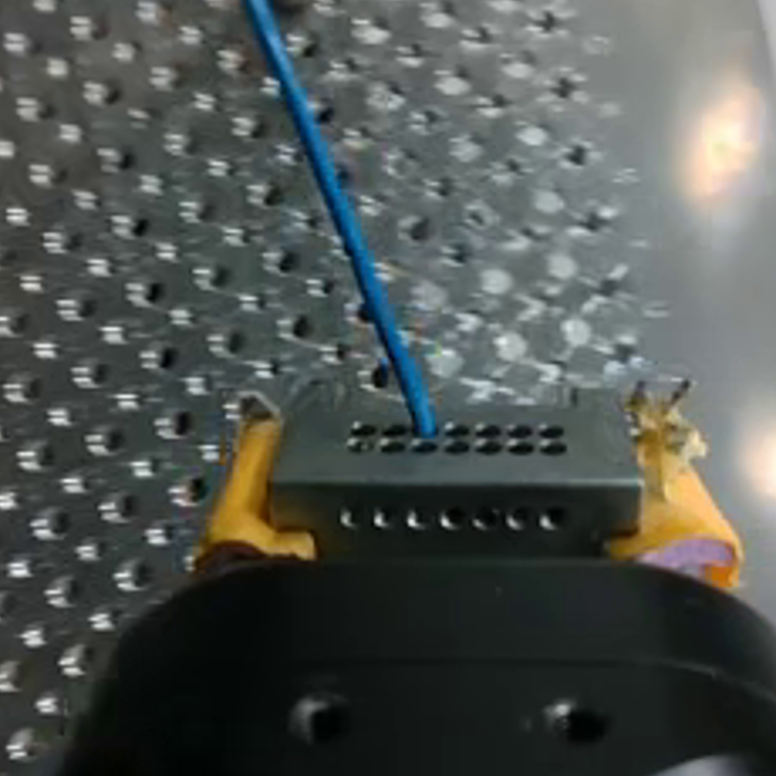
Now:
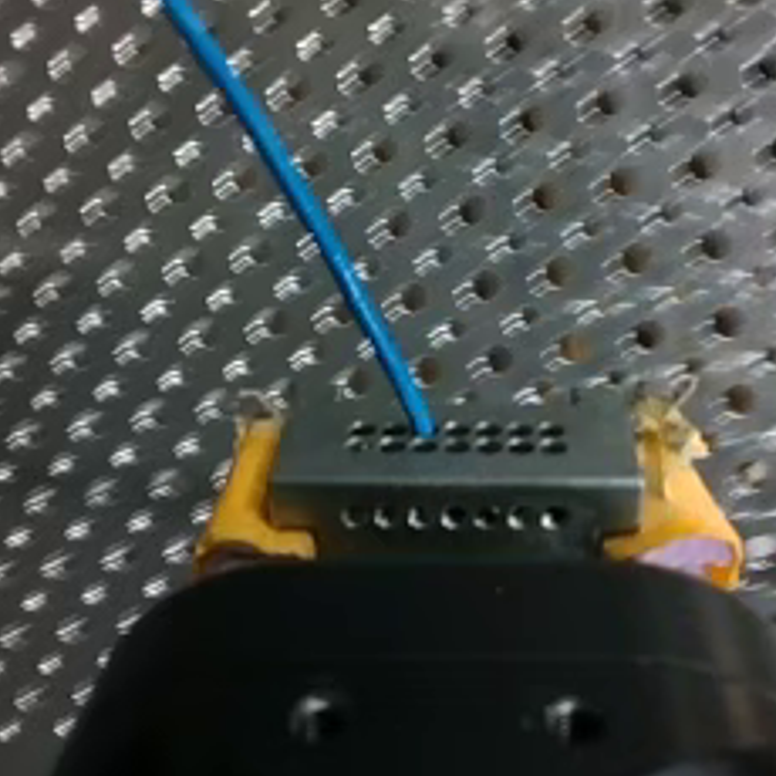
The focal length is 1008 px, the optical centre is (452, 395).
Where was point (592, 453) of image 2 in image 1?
on the gripper
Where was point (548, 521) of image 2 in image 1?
moved
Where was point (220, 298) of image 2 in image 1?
out of view
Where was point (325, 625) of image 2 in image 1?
on the gripper
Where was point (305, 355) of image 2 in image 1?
out of view
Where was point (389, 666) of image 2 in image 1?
on the gripper
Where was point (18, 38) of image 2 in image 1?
out of view
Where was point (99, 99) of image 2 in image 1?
out of view
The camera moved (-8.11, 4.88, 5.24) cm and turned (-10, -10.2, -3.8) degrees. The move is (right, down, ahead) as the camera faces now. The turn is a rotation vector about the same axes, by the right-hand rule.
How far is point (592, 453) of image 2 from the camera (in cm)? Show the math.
In image 1: it moves with the camera, so can't triangulate
Depth: about 11.8 cm
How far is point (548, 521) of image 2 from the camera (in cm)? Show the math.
In image 1: it moved, so can't triangulate
Depth: about 11.7 cm
